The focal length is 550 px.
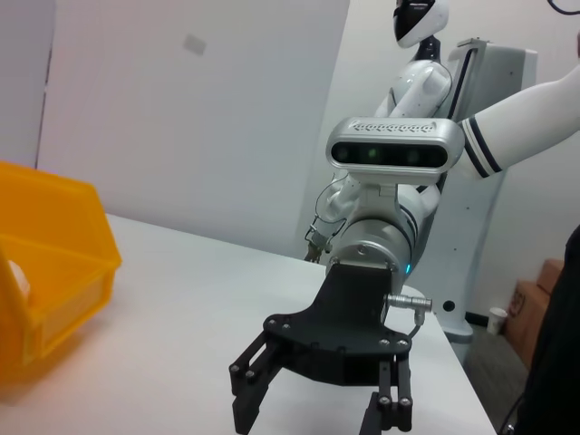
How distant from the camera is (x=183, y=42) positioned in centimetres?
79.5

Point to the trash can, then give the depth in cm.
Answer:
(54, 273), 47.5 cm

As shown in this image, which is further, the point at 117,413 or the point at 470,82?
the point at 470,82

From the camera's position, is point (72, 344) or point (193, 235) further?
point (193, 235)

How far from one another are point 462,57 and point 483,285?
1.472 meters

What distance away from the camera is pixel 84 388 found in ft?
1.314

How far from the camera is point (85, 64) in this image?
0.802 meters

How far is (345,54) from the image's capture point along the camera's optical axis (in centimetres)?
256.6

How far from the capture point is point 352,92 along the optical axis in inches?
102.18

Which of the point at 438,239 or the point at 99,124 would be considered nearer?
the point at 99,124

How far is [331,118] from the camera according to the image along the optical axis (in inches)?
103.54

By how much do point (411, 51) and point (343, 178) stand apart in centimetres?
83.9

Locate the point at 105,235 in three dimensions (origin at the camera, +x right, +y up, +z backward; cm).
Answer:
(-15.2, -1.3, -47.4)

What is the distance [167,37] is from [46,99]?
0.654 feet

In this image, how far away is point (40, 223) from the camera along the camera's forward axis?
0.475 m

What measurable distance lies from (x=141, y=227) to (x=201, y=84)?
0.740ft

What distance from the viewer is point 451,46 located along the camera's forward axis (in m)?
2.651

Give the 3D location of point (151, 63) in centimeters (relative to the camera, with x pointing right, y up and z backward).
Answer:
(-19.1, 22.6, -80.2)
